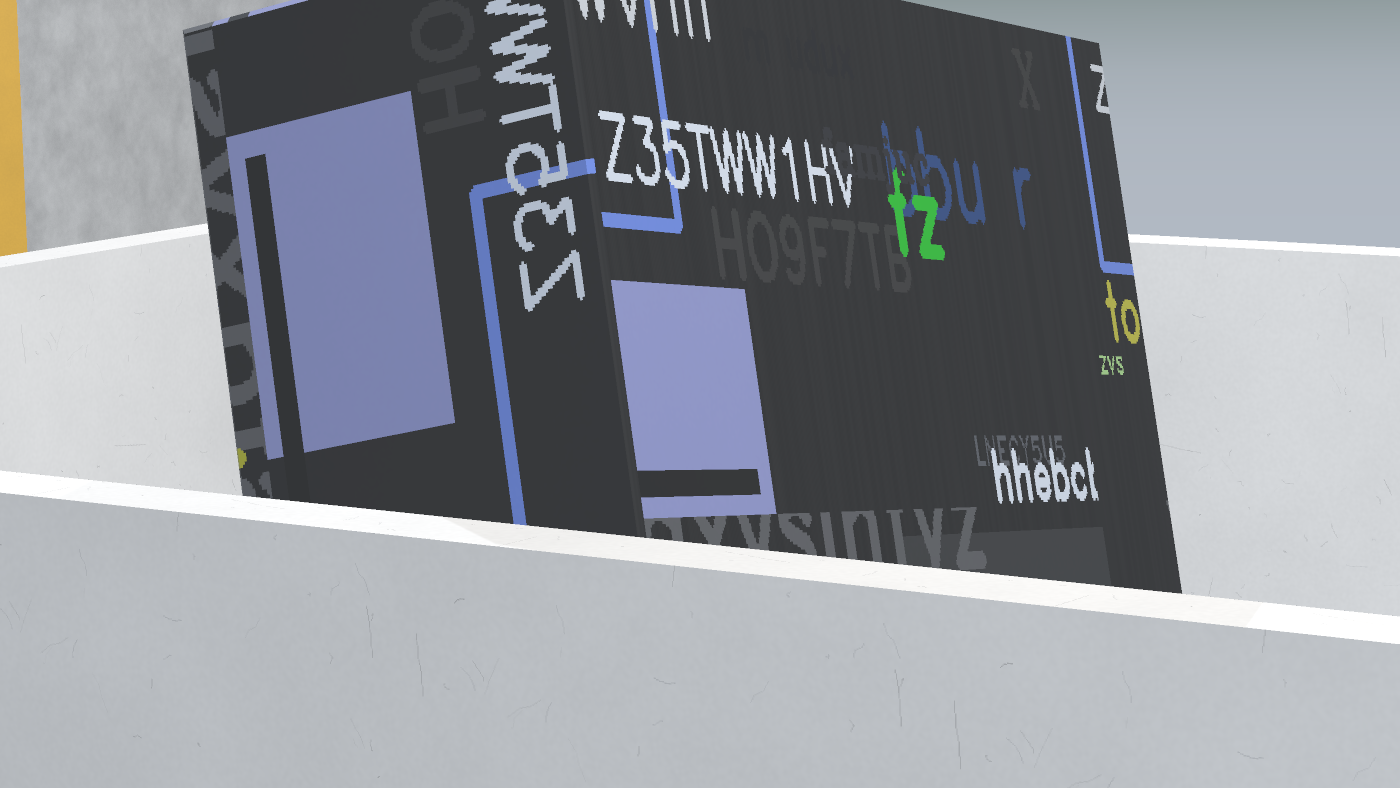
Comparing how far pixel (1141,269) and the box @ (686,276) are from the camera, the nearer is the box @ (686,276).
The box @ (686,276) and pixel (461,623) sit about 9 cm from each other.
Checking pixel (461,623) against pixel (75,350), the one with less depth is pixel (461,623).
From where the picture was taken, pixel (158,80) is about 490 cm away.
